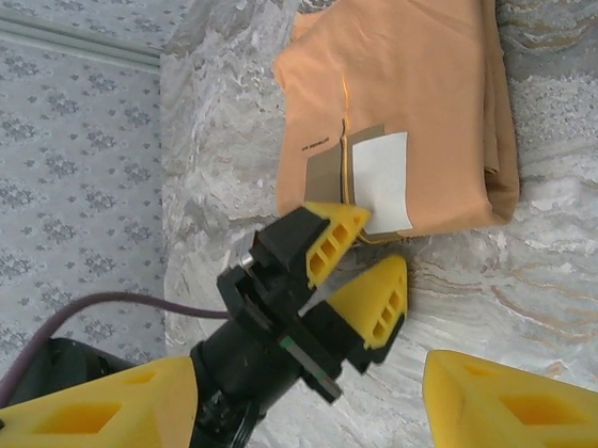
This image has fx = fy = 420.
Of the surface at (397, 408) and the surface at (230, 28), which one is farther from the camera?
(A) the surface at (397, 408)
(B) the surface at (230, 28)
Answer: (B) the surface at (230, 28)
Please tell me the depth of the surface at (78, 382) as seen from the camera.
(A) 2.7 centimetres
(B) 9.3 centimetres
(C) 17.4 centimetres
(D) 5.0 centimetres
Answer: (C) 17.4 centimetres
As seen in the photo, which lies farther from the camera: the surface at (457, 413) or the surface at (504, 335)?
(A) the surface at (457, 413)
(B) the surface at (504, 335)
Answer: (B) the surface at (504, 335)
Find the distance between the surface at (567, 346) and the camera.
(A) 41.5 centimetres
(B) 20.3 centimetres
(C) 84.8 centimetres
Answer: (B) 20.3 centimetres
Compute the depth of the surface at (413, 226) in camera coordinates.
(A) 23.7 centimetres
(B) 49.8 centimetres
Answer: (A) 23.7 centimetres
Give an estimate of the distance between the surface at (397, 408) and the surface at (457, 413).
(A) 15.6 centimetres
(B) 10.1 centimetres
(C) 24.1 centimetres
Answer: (C) 24.1 centimetres
